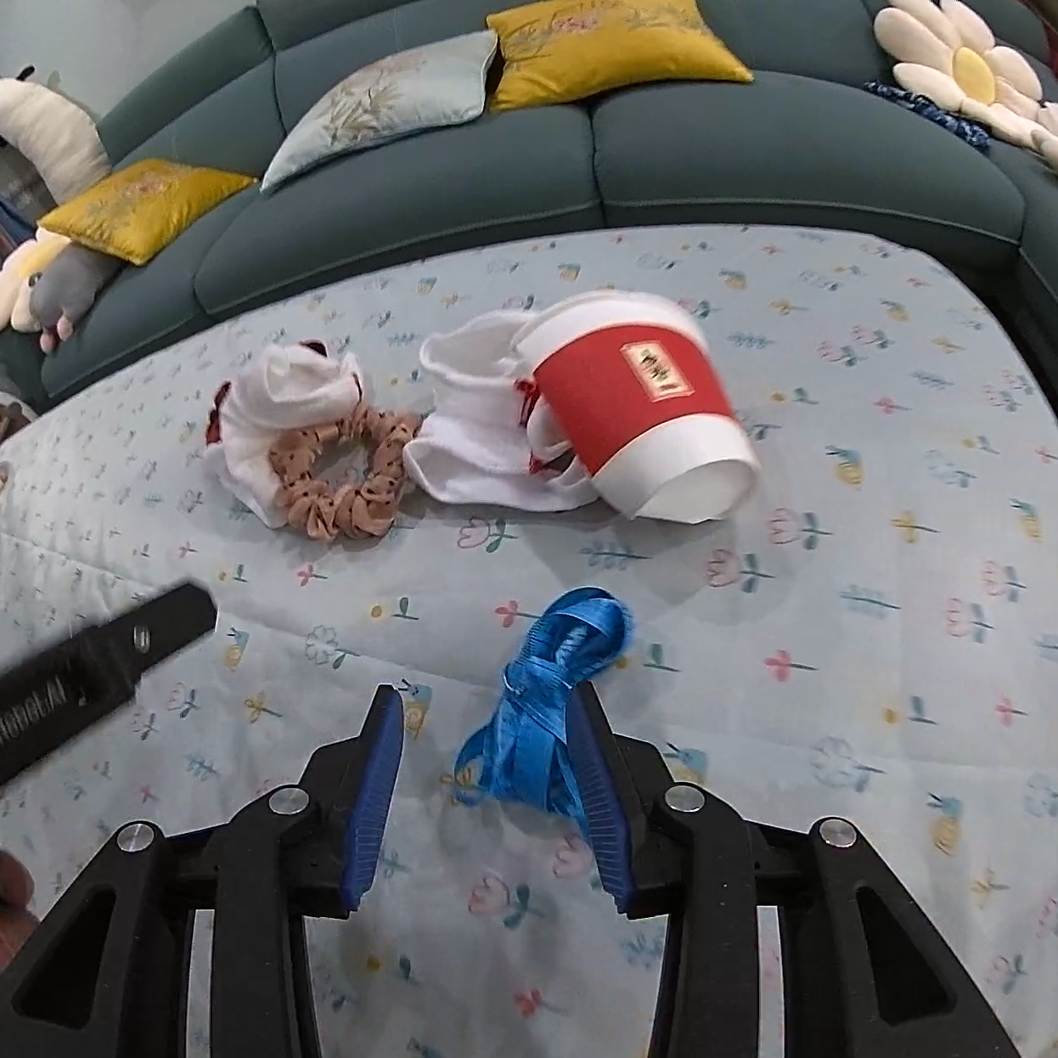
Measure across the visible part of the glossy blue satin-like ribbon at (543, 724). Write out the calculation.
Real size ≈ 6.8 cm
Opposite edges: (517, 800), (591, 588)
Size in the image = sqrt((591 - 517)^2 + (800 - 588)^2) = 225 px
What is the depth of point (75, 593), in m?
0.29
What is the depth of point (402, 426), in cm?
22.6
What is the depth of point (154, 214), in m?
0.80
